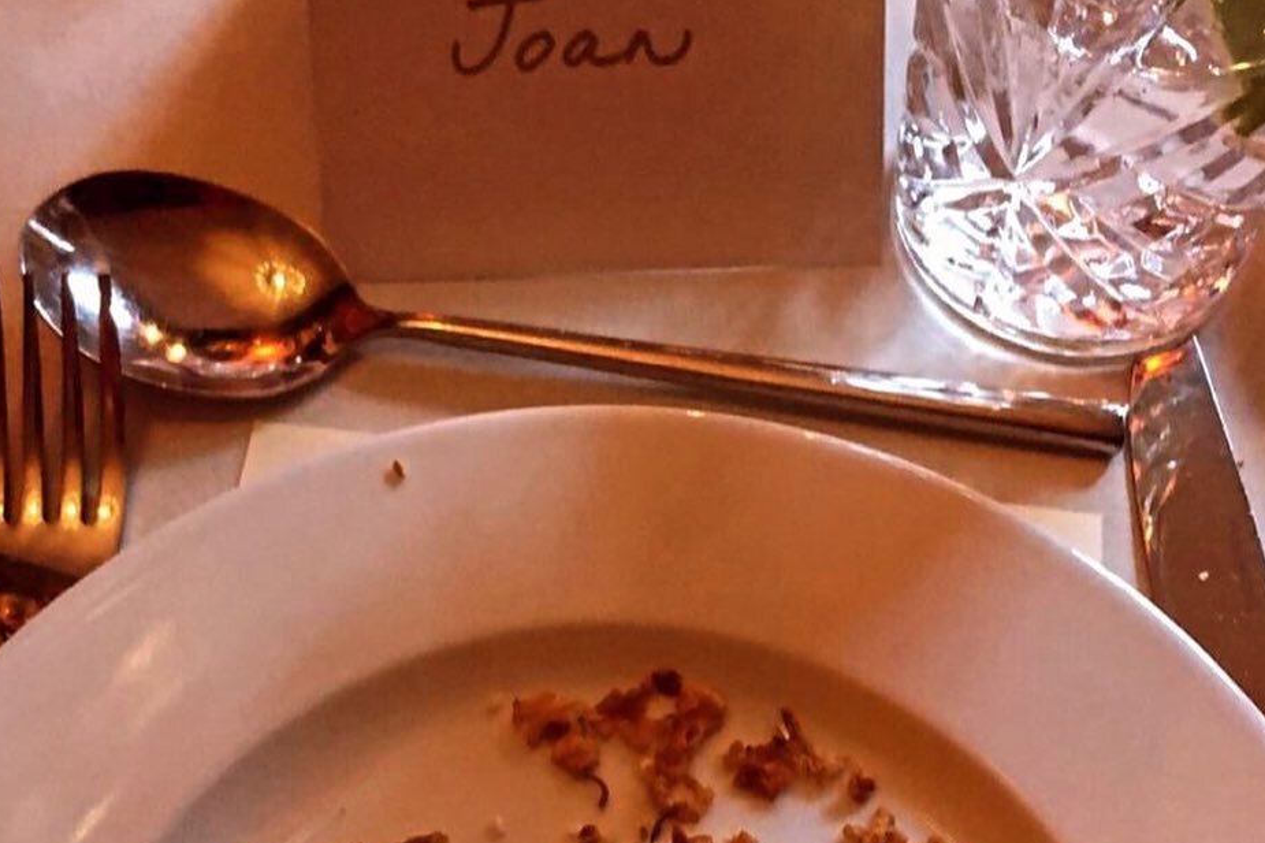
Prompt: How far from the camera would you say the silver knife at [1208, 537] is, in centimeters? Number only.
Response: 39.1

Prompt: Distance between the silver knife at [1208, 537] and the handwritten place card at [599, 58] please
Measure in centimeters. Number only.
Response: 12.1

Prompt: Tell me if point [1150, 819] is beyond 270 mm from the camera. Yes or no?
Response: yes

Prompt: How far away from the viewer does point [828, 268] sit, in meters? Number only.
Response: 0.421

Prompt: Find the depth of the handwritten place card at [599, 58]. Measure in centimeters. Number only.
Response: 39.5

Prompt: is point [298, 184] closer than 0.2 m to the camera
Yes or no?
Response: no

